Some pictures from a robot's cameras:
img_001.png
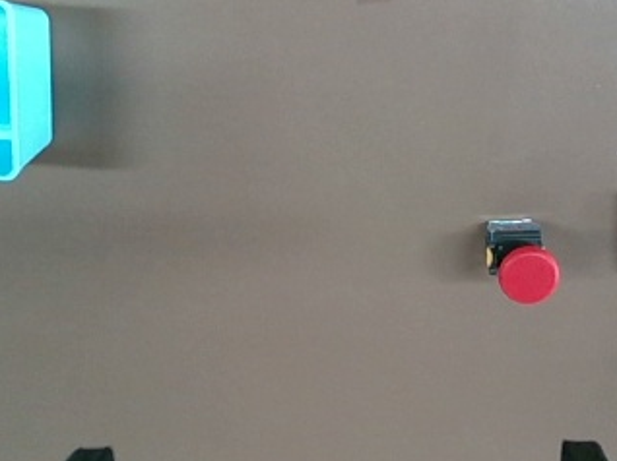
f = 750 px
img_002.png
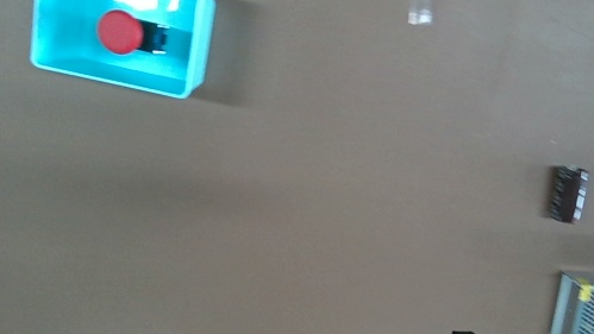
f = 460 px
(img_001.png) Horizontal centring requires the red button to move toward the left.
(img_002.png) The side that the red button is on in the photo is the left.
